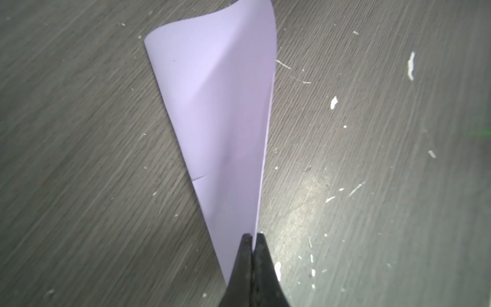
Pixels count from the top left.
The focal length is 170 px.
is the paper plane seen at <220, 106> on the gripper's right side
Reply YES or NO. NO.
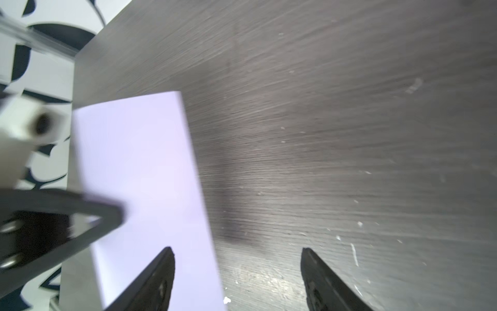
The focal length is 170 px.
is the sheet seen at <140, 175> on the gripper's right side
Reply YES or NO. NO.
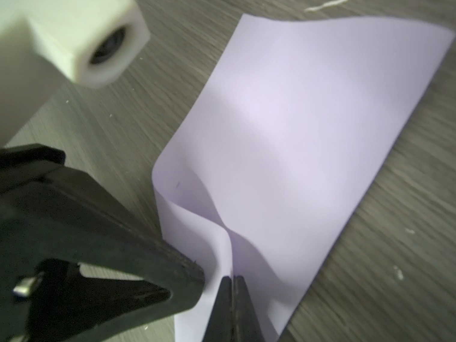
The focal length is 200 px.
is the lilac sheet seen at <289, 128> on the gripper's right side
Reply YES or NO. YES.
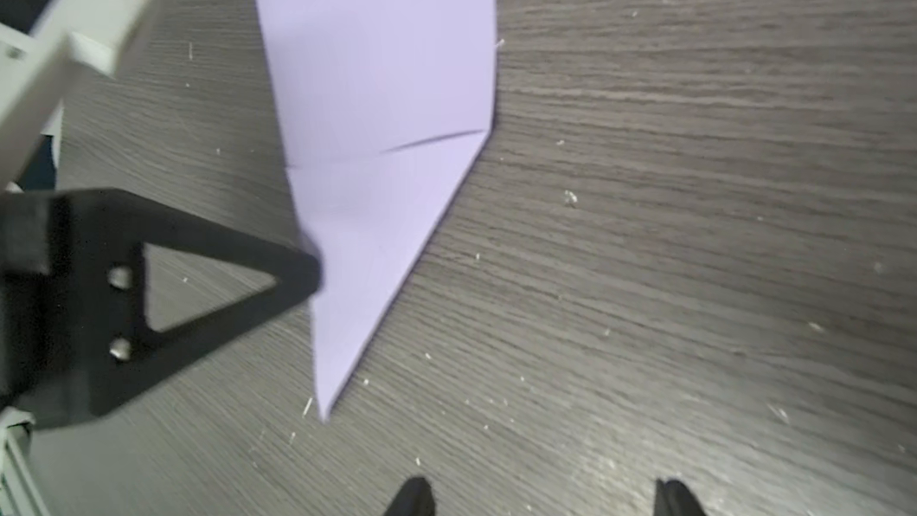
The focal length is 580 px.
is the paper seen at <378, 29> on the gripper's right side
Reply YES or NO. NO.
